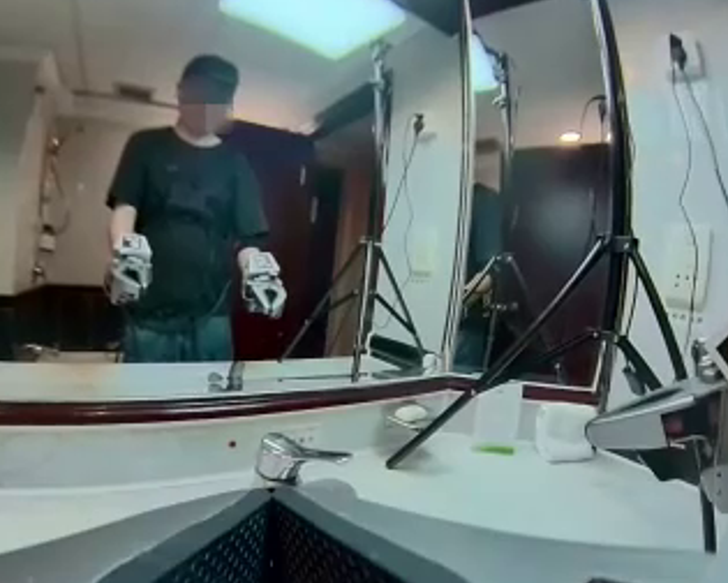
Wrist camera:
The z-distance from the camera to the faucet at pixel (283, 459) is 37.9 cm.
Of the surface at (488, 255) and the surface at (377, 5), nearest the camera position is the surface at (377, 5).
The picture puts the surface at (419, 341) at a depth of 108.8 cm.
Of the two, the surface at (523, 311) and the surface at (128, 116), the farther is the surface at (128, 116).
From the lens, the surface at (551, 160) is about 95.4 cm away.
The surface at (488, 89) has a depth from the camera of 102.3 cm.
